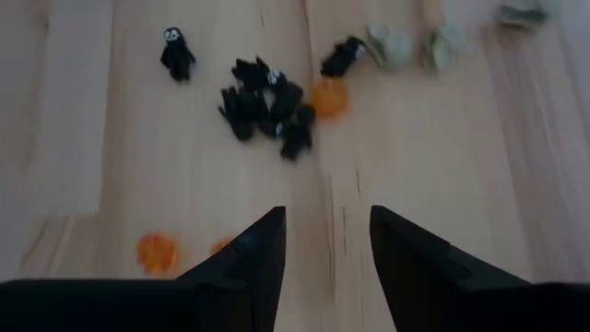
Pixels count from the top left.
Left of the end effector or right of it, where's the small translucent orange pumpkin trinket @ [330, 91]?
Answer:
right
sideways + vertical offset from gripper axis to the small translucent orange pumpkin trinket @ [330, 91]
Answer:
0.011 m right, then 0.035 m up
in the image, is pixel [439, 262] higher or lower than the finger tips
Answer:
lower
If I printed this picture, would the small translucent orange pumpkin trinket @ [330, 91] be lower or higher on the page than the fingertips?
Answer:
higher
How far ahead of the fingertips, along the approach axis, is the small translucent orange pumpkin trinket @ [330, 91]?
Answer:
0.088 m
